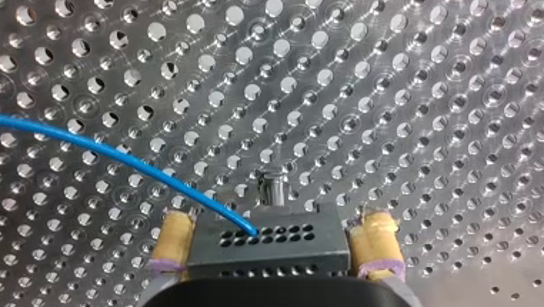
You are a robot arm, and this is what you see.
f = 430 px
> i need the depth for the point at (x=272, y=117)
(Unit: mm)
236 millimeters
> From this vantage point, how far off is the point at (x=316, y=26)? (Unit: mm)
215 millimeters
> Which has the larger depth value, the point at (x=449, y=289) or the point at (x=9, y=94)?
the point at (x=449, y=289)
